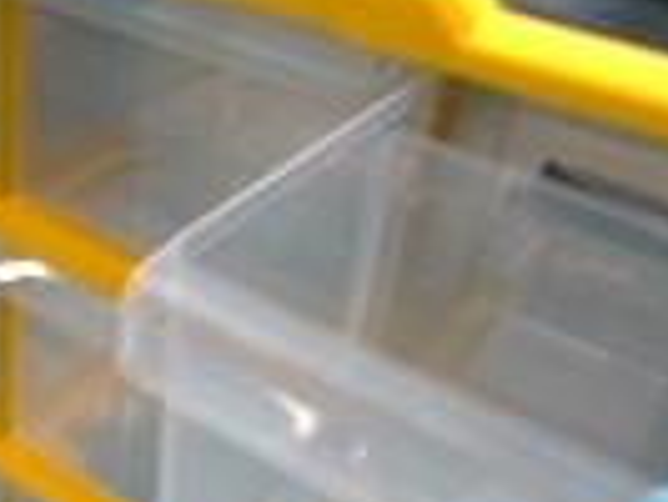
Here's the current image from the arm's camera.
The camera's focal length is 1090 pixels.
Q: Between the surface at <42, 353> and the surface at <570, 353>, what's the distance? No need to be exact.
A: approximately 7 in
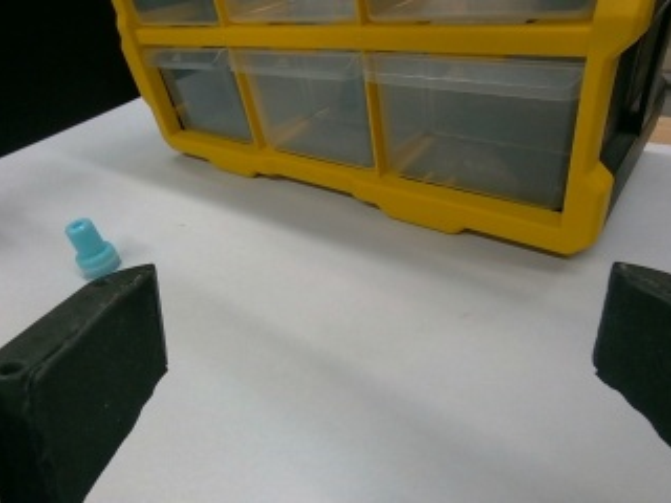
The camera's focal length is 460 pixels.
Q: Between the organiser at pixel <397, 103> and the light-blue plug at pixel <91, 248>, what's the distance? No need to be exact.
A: approximately 9 in
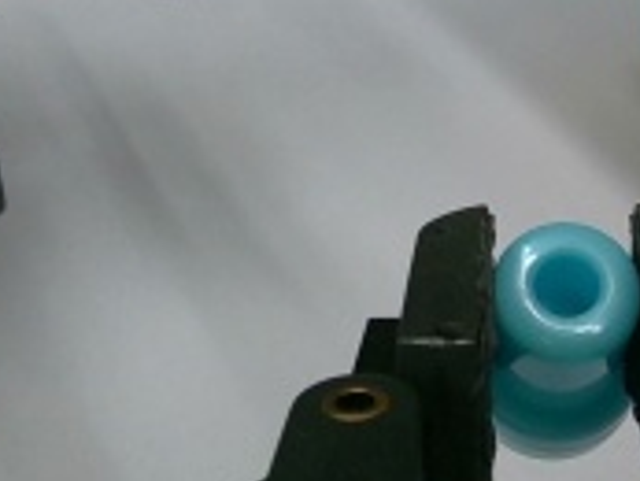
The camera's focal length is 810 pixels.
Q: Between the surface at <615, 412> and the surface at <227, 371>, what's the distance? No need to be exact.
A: approximately 7 in
